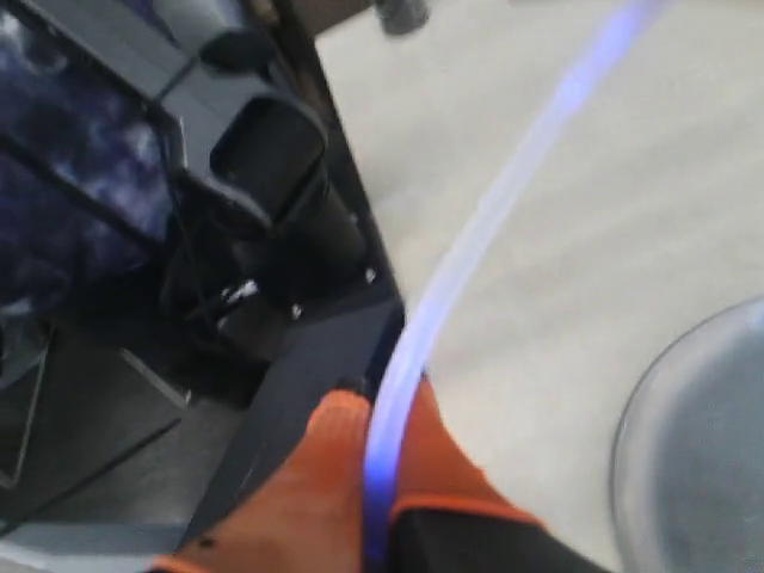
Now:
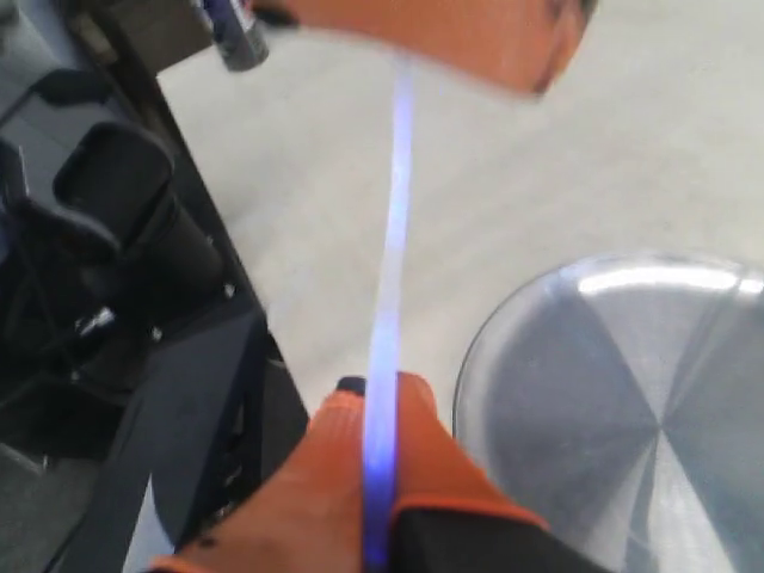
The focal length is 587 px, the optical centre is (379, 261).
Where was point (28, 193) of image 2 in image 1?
[186, 165]
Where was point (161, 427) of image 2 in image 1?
[292, 408]
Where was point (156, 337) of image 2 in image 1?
[296, 314]
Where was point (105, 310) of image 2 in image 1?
[250, 283]
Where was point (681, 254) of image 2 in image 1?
out of view
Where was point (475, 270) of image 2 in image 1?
[653, 285]
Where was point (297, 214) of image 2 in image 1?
[447, 197]
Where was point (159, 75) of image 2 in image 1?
[317, 39]
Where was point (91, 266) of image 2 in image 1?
[239, 240]
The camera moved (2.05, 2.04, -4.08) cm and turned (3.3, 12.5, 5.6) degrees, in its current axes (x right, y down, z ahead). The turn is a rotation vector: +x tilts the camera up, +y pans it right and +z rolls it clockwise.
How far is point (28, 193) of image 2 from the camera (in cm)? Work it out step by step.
Same point in image 1: (186, 165)
Lens distortion: small
Without the rotation = (186, 165) rotated by (-3.3, -12.5, -5.6) degrees = (25, 219)
Disparity in y = 219 − 193 = 26 px
Pixels from centre = 219 − 261 = -42 px
Depth = (focal length × move down − pixels from centre × move ahead) / disparity = (587 × 2.04 − (-42) × (-4.08)) / 26 = (1197.48 − 171.36) / 26 = 1026.12 / 26 = 39.5 cm
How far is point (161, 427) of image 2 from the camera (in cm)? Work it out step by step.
Same point in image 1: (292, 408)
Lens distortion: small
Without the rotation = (292, 408) rotated by (-3.3, -12.5, -5.6) degrees = (170, 469)
Disparity in y = 469 − 427 = 42 px
Pixels from centre = 469 − 261 = 208 px
Depth = (focal length × move down − pixels from centre × move ahead) / disparity = (587 × 2.04 − 208 × (-4.08)) / 42 = (1197.48 − (-848.64)) / 42 = 2046.12 / 42 = 48.7 cm
